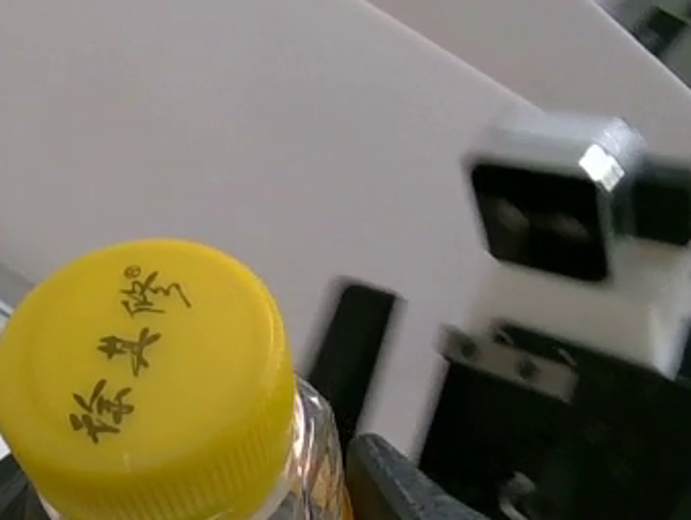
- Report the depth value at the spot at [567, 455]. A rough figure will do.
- Somewhere near 22 cm.
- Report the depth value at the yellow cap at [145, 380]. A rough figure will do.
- Somewhere near 8 cm.
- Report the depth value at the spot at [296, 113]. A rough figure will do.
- Somewhere near 77 cm.
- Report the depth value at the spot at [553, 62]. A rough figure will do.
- Somewhere near 78 cm.
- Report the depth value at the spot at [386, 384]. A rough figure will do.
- Somewhere near 86 cm.
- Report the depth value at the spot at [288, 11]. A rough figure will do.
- Somewhere near 74 cm.
